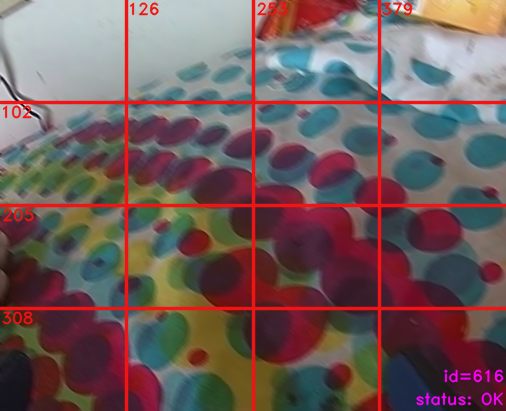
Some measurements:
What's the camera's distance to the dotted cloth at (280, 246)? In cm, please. Roughly 17.6 centimetres.
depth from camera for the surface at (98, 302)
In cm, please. Depth: 18.4 centimetres.
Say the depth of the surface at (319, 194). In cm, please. The surface at (319, 194) sits about 19.1 centimetres away.
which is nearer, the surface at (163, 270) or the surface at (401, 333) The surface at (401, 333) is in front.
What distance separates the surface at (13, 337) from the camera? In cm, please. Approximately 18.4 centimetres.
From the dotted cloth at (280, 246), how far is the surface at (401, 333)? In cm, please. Looks like 6.5 centimetres.
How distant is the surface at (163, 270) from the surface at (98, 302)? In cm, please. Close to 3.6 centimetres.
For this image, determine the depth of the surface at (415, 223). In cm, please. The surface at (415, 223) sits about 16.3 centimetres away.
